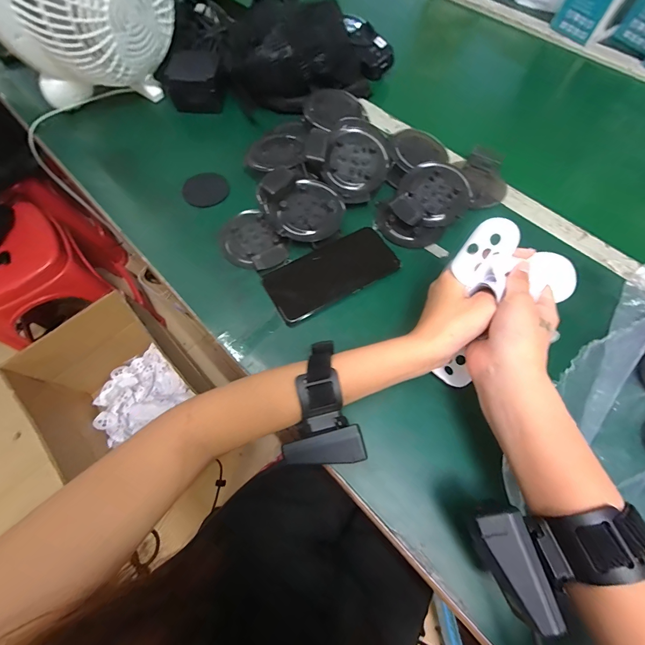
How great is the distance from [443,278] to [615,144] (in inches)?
27.13

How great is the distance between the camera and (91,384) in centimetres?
102.1

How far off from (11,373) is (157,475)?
2.970ft

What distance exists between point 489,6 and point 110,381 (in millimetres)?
1439

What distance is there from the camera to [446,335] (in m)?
0.267

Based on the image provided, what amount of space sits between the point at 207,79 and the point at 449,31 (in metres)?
0.632

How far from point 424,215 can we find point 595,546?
341 mm

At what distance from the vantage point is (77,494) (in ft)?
0.599

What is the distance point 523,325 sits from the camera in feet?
0.815

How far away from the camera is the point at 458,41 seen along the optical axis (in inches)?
29.05

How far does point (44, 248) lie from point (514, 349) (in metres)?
1.064

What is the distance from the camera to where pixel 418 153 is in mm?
438

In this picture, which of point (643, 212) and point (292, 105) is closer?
point (292, 105)

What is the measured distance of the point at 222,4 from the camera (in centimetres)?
56.7

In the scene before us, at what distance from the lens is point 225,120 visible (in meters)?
0.495

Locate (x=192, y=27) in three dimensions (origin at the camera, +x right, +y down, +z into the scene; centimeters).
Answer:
(-22.5, -51.0, 53.6)

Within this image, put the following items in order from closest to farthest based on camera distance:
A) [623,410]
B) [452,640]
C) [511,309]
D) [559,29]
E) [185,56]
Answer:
[511,309], [623,410], [185,56], [559,29], [452,640]

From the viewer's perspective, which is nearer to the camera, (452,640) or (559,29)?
(559,29)

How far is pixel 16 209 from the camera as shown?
2.592 ft

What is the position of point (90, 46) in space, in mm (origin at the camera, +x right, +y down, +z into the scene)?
(-295, -351, 394)

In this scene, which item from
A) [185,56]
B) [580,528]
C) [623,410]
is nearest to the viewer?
[580,528]

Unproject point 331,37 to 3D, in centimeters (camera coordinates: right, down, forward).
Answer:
(1.3, -42.7, 46.5)

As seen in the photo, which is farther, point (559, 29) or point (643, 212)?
point (643, 212)
